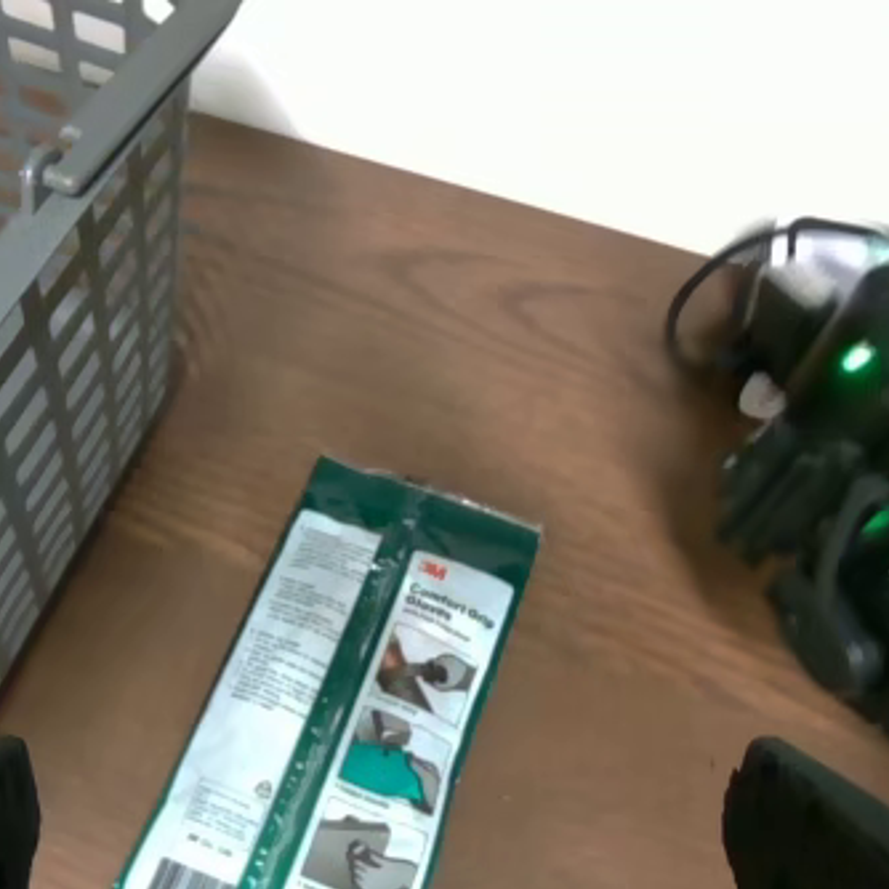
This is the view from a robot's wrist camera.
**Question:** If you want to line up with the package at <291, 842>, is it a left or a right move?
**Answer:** Left.

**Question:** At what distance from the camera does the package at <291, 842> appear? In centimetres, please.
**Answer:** Approx. 40.8 cm.

